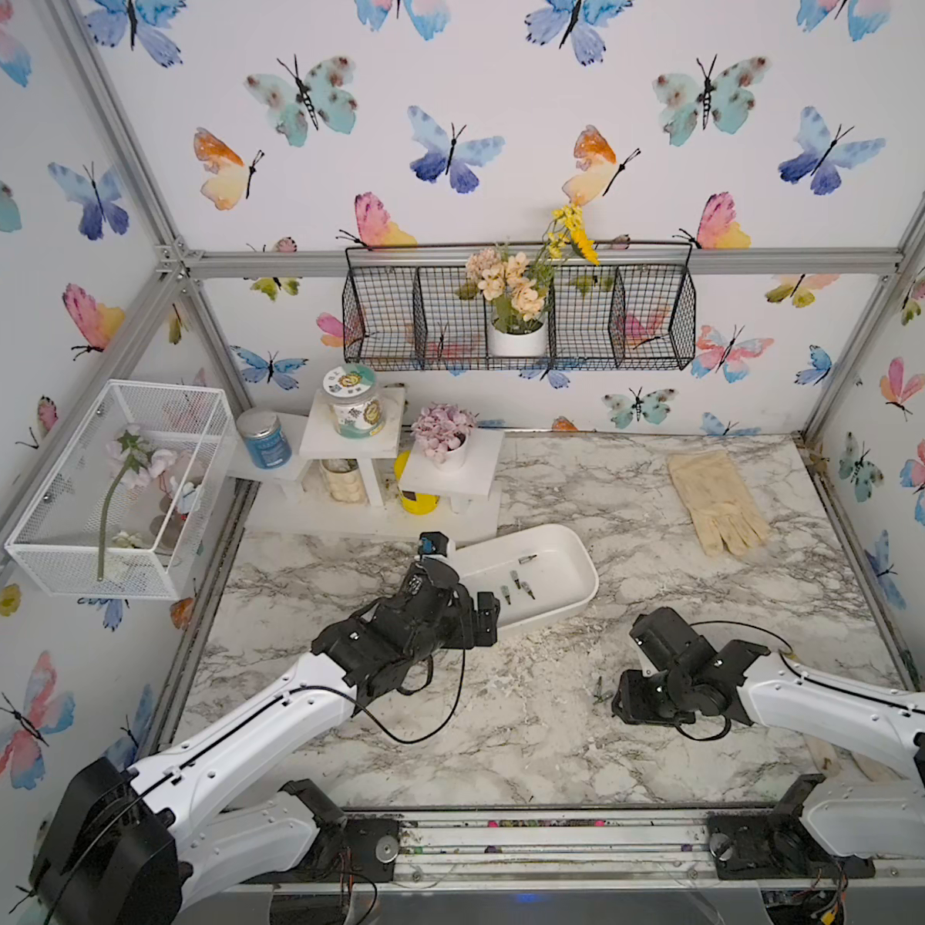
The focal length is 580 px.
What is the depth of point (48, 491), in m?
0.634
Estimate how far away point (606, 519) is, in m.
1.103
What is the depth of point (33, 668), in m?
0.701
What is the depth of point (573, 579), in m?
1.013
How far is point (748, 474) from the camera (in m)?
1.164
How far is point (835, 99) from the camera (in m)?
0.797
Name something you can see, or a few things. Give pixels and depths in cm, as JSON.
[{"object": "white stepped display shelf", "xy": [334, 487], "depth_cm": 107.1}, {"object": "artificial flower stem", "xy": [137, 463], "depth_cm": 76.3}, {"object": "white wire mesh basket", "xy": [136, 494], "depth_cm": 75.9}, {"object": "yellow round object", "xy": [418, 504], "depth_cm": 105.6}, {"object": "beige work glove", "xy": [709, 482], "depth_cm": 115.4}, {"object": "green lidded jar", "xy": [356, 412], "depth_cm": 86.6}]
